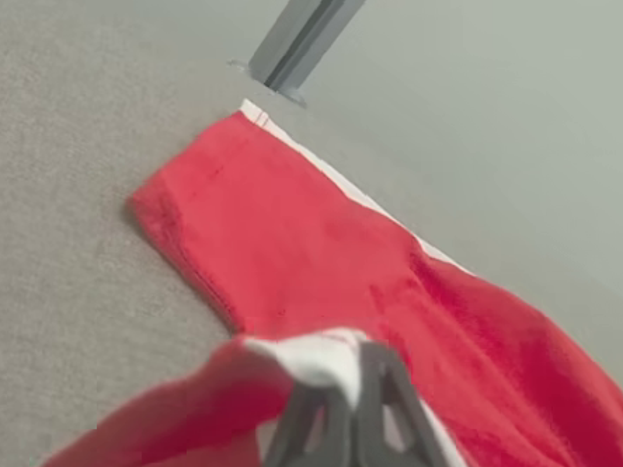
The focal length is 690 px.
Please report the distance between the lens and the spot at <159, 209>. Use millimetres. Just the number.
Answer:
282
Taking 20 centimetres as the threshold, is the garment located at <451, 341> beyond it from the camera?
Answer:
yes
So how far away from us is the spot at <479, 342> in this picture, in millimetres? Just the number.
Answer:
355
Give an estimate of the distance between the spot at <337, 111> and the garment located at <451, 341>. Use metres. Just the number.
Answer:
0.552
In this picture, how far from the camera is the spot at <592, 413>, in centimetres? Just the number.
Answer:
33.0
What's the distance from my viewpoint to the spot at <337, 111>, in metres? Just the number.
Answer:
0.850
